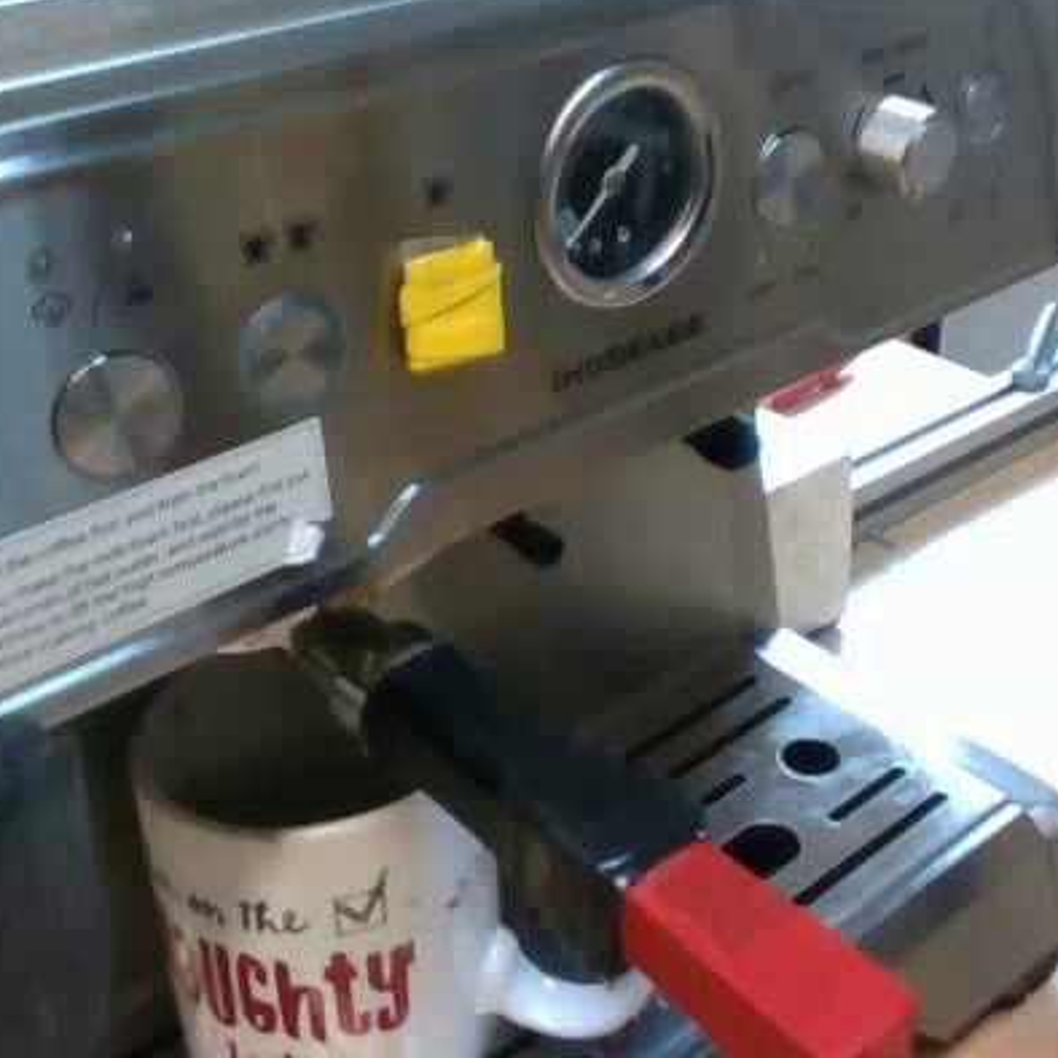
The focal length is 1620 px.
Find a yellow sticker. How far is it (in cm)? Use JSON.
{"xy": [449, 304], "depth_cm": 27.0}
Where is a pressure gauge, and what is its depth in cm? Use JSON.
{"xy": [629, 181], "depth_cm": 29.8}
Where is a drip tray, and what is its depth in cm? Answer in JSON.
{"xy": [906, 804], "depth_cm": 47.9}
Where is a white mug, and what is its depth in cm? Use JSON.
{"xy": [275, 927], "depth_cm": 35.0}
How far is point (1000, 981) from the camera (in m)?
0.470
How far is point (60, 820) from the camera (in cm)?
11.4
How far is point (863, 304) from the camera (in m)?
0.356
